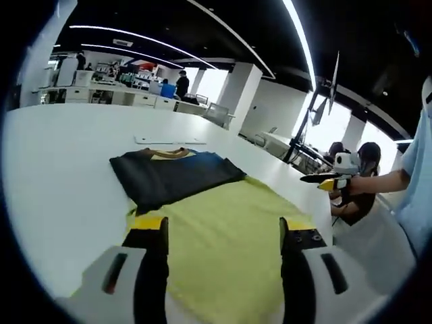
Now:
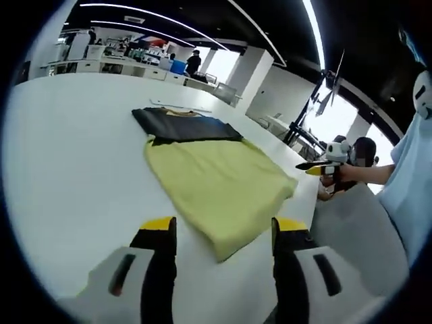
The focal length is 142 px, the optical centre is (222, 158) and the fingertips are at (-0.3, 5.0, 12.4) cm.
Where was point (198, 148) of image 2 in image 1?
[194, 206]
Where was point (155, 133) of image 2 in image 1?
[138, 198]
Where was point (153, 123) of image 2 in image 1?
[135, 180]
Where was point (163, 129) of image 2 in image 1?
[148, 187]
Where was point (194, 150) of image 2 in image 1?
[189, 211]
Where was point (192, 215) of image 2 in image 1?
[193, 310]
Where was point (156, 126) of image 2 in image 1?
[139, 185]
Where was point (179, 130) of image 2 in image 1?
[168, 185]
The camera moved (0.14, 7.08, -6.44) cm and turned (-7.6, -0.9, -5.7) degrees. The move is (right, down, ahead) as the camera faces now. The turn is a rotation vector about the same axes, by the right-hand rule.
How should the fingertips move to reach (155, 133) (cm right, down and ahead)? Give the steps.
Same point in image 1: (138, 198)
Lens distortion: too large to triangulate
Depth by eye ≈ 26.3 cm
Right of the camera ≈ -13.6 cm
Down from the camera ≈ -5.1 cm
Offset = (right, down, depth) - fingertips = (-13.6, -5.1, 26.3) - (-0.3, 5.0, 12.4) = (-13.3, -10.1, 13.9) cm
Between the fingers? no
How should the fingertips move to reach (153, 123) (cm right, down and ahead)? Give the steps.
Same point in image 1: (135, 180)
Lens distortion: too large to triangulate
Depth by eye ≈ 29.1 cm
Right of the camera ≈ -15.8 cm
Down from the camera ≈ -7.9 cm
Offset = (right, down, depth) - fingertips = (-15.8, -7.9, 29.1) - (-0.3, 5.0, 12.4) = (-15.5, -12.9, 16.7) cm
Between the fingers? no
